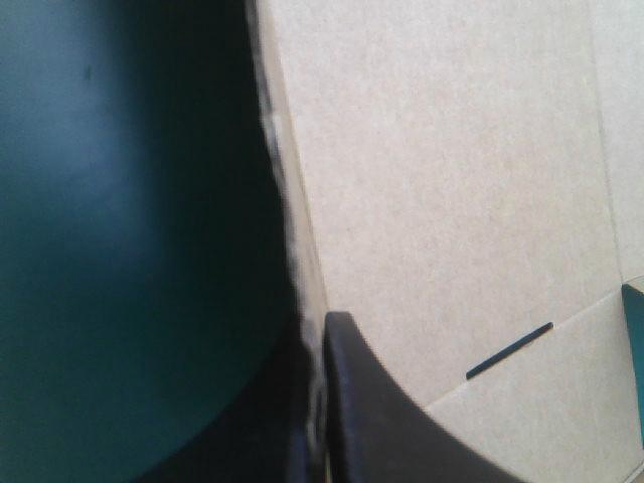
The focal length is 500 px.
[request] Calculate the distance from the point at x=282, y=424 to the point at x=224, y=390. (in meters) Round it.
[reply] 0.11 m
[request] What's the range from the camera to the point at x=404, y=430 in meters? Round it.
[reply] 0.07 m
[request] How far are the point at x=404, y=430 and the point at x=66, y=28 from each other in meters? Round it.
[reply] 0.15 m
